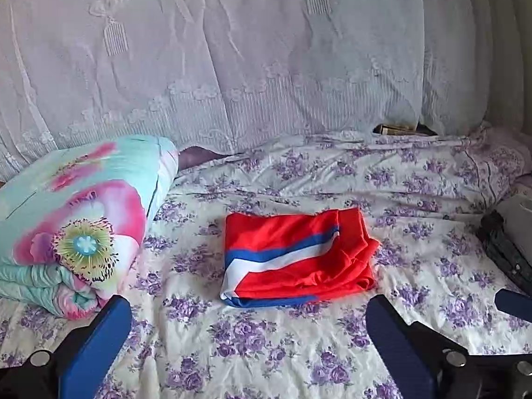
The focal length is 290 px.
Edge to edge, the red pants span 21 cm.
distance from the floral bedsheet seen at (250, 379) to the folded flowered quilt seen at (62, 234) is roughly 30 cm
